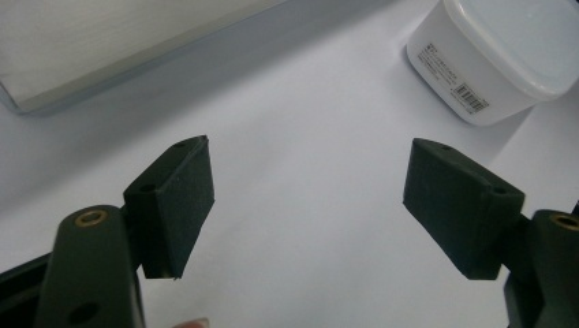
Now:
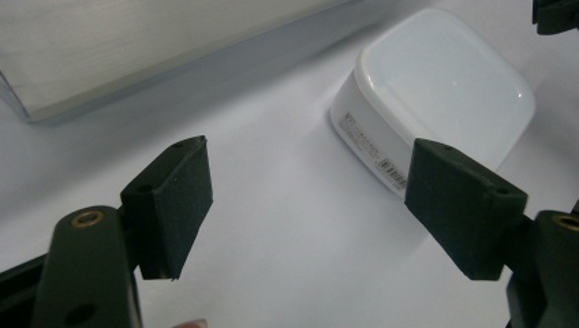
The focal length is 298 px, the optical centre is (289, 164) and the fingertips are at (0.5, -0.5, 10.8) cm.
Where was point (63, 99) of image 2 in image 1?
[53, 87]
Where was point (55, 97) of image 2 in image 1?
[44, 86]
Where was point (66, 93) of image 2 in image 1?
[55, 81]
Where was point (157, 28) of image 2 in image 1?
[149, 8]
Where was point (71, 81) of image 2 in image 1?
[60, 68]
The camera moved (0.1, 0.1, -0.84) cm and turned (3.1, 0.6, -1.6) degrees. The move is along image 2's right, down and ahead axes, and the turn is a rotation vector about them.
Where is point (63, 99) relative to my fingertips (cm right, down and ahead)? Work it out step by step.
In image 1: (53, 87)
Lens distortion: small
With the camera's turn undone = (53, 87) rotated by (-3.1, -0.6, 1.6) degrees = (53, 97)
Parallax in x = 53 - 63 = -10 px
Pixels from centre = 53 - 289 = -236 px
Depth = (focal length * move right - pixels from centre * move ahead) / parallax = (298 * 0.1 - (-236) * (-0.84)) / (-10) = (29.8 - 198.24) / (-10) = -168.44 / (-10) = 16.8 cm
Right of the camera ≈ -12.9 cm
Down from the camera ≈ -3.7 cm
Offset = (right, down, depth) - fingertips = (-12.9, -3.7, 16.8) - (0.5, -0.5, 10.8) = (-13.4, -3.2, 6.0) cm
Between the fingers? no
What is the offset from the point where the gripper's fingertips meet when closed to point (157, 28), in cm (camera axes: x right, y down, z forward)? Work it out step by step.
In image 1: (149, 8)
Lens distortion: small
With the camera's turn undone = (149, 8) rotated by (-3.1, -0.6, 1.6) degrees = (153, 24)
Parallax in x = 153 - 157 = -4 px, too small to triangulate
Depth ≈ 21.0 cm
Right of the camera ≈ -9.4 cm
Down from the camera ≈ -9.7 cm
Offset = (right, down, depth) - fingertips = (-9.4, -9.7, 21.0) - (0.5, -0.5, 10.8) = (-9.9, -9.2, 10.2) cm
Between the fingers? no
